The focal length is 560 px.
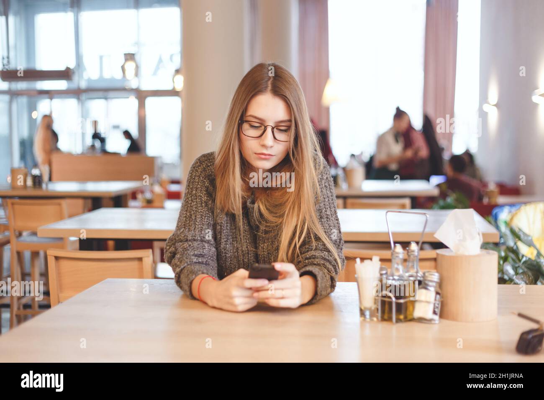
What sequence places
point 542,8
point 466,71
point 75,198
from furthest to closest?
point 466,71
point 542,8
point 75,198

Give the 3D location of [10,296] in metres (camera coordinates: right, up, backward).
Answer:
(-1.60, -0.59, -3.42)

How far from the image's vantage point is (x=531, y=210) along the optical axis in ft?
9.25

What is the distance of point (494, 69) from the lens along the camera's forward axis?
775cm

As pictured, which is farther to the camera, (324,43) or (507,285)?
(324,43)

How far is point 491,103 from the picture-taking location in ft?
25.9

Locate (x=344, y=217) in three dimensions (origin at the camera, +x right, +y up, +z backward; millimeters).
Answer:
(356, -86, -2770)

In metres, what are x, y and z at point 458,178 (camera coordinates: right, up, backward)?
(1.64, 0.19, -4.93)

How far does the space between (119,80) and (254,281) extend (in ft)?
34.3

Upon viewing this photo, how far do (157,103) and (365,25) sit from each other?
13.9 ft

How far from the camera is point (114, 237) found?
241 centimetres

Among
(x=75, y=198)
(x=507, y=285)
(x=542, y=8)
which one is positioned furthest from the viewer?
(x=542, y=8)

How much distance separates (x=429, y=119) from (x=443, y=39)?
15.8 feet

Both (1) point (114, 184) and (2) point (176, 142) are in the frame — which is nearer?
(1) point (114, 184)

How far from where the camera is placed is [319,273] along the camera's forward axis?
125 centimetres

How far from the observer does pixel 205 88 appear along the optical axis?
390cm

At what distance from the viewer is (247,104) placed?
55.8 inches

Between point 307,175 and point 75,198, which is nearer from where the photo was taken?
point 307,175

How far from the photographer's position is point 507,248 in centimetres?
211

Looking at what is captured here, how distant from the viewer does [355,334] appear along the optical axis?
1.02 metres

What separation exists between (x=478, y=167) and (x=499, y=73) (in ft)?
4.37

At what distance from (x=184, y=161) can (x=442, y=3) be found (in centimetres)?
816

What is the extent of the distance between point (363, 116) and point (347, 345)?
10.3 m
